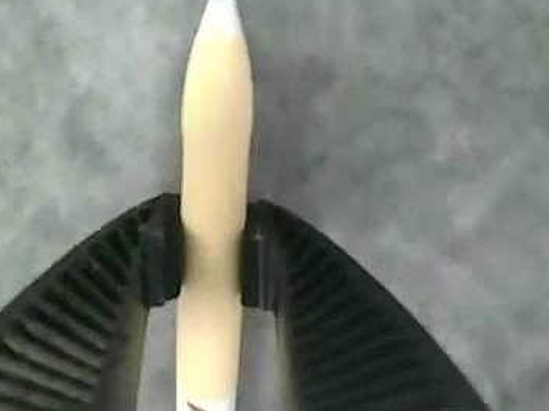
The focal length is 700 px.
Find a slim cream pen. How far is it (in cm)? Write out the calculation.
Pixel: (217, 107)
Endpoints: (182, 236), (242, 238)
Size in pixels = √((242 - 182)² + (238 - 236)²) = 60 px
Physical size ≈ 1.0 cm
Distance from the camera = focal length × physical size / size in pixels = 700 × 1.0 / 60 = 11.7 cm
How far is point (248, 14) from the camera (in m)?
0.118
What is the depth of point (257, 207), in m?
0.122
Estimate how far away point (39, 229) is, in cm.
12.8
